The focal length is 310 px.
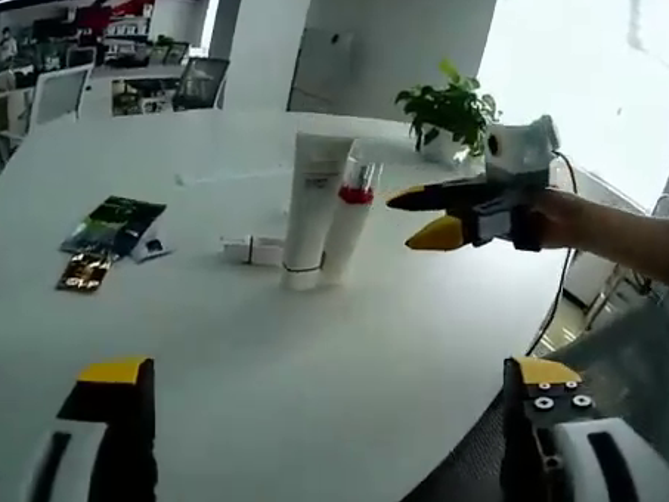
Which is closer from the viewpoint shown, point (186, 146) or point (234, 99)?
point (186, 146)

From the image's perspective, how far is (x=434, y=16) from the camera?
7.025 feet

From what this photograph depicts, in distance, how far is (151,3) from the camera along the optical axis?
3470mm

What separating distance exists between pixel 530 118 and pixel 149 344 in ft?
8.727

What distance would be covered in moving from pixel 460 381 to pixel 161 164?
65.2 cm

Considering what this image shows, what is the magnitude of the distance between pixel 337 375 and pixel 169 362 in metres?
0.162

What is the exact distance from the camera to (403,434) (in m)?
0.245

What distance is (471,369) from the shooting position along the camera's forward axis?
0.322 m

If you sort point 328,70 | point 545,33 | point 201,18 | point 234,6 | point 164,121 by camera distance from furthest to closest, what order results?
point 201,18, point 328,70, point 234,6, point 545,33, point 164,121

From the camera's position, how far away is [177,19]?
394.5cm

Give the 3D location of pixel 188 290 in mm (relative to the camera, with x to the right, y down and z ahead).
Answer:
(-167, 48, 329)

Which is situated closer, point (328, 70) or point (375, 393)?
point (375, 393)

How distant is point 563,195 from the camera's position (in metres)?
0.258

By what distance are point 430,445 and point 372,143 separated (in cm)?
99.0

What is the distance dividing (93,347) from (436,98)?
112.7 cm

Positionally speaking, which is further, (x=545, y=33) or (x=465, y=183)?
(x=545, y=33)

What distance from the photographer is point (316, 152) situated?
11.02 inches

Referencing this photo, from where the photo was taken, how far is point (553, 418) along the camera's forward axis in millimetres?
62

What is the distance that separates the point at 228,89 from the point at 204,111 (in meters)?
1.865

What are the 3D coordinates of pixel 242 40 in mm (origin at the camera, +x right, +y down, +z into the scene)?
(-838, -1883, 2259)

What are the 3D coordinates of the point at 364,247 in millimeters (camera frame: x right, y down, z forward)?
(46, -6, 485)

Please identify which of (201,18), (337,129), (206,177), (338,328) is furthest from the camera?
(201,18)

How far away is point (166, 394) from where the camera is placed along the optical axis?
222mm
